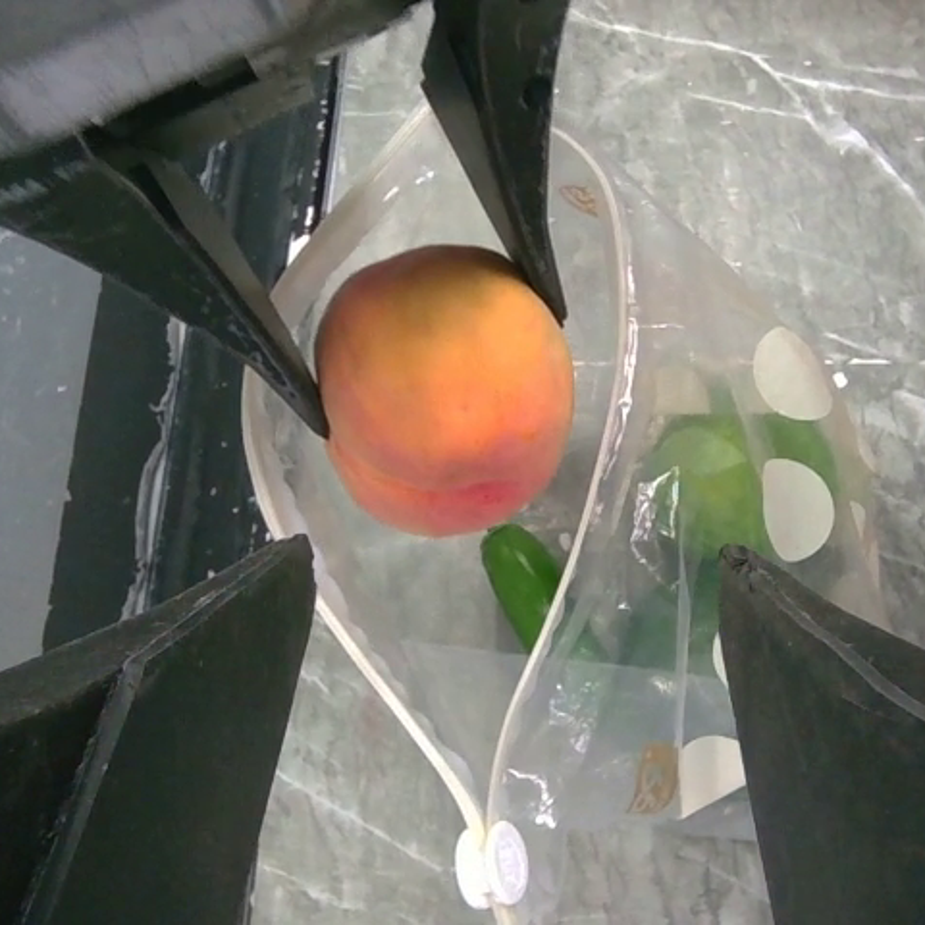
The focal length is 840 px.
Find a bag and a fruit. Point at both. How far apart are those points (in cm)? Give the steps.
Bag: at (575, 733), depth ≈ 19.1 cm
Fruit: at (444, 355), depth ≈ 20.4 cm
Difference across the image ≈ 9.3 cm
Depth difference = 20.4 − 19.1 = 1.3 cm
Straight-line distance = √(difference across the image² + depth difference²) = √(9.3² + 1.3²) = 9.4 cm
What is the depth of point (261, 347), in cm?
19.6
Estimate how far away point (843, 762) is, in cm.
8.7
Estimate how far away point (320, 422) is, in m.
0.22
